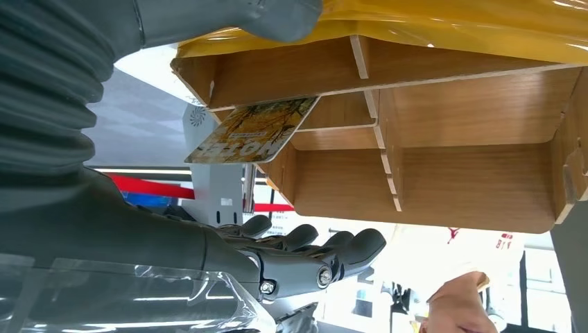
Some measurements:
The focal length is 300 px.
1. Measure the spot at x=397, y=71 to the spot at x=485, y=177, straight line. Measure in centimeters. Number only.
13.7
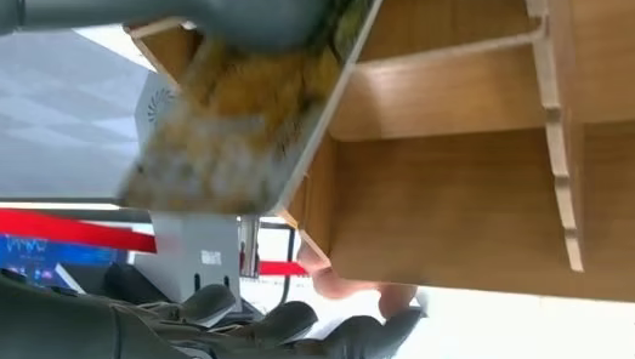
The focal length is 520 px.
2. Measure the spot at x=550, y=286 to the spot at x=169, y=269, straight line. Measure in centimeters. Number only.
102.7
